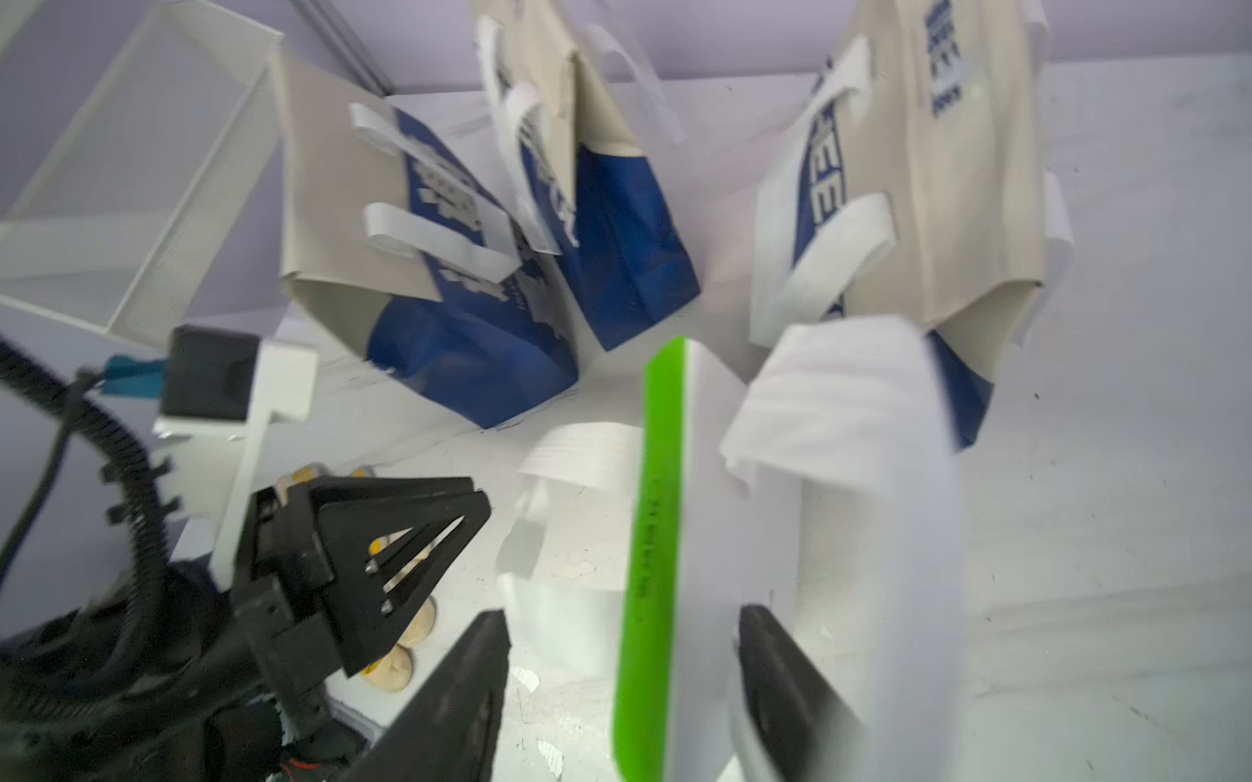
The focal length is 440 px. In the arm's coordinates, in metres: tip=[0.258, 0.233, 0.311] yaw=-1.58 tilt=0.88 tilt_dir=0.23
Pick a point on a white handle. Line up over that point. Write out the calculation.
White handle: at (510, 112)
Going straight down, the gripper lands at: (719, 588)
Gap right in the picture ≈ -0.085 m
Gap up in the picture ≈ 0.248 m
Picture right, in the arm's axes = (cos(yaw), sin(yaw)) = (cos(-1.58), sin(-1.58)) = (-0.009, -1.000)
Picture up, in the arm's axes = (-sin(yaw), cos(yaw)) = (1.000, -0.009)
Move = gap right · picture right + gap up · picture up = -0.085 · (-0.009, -1.000) + 0.248 · (1.000, -0.009) = (0.249, 0.083) m
New position = tip + move = (0.258, 0.233) + (0.249, 0.083) = (0.507, 0.316) m
Length of the move = √(0.249² + 0.083²) = 0.262 m
Already lined up (within 0.02 m)? 0.262 ≥ 0.02, so no
